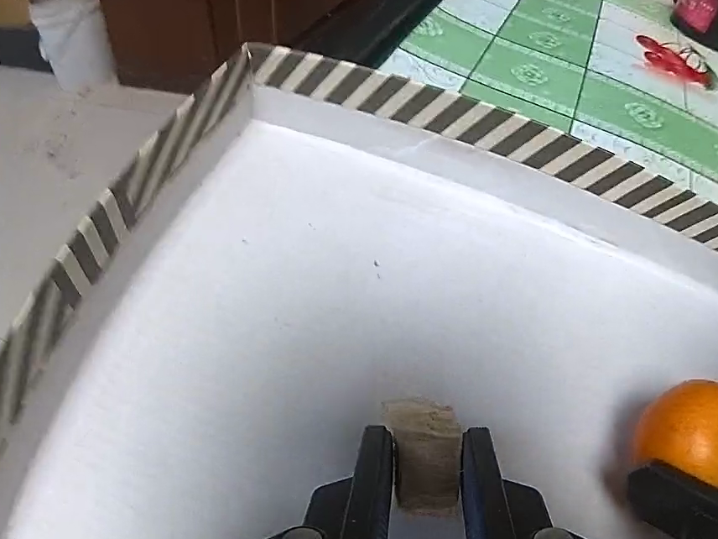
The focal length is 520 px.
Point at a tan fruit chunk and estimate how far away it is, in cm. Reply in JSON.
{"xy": [424, 463], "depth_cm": 11.7}
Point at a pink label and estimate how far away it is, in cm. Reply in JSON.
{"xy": [707, 7], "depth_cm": 31.0}
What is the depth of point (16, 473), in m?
0.10
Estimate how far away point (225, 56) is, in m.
1.23
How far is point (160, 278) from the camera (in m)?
0.15
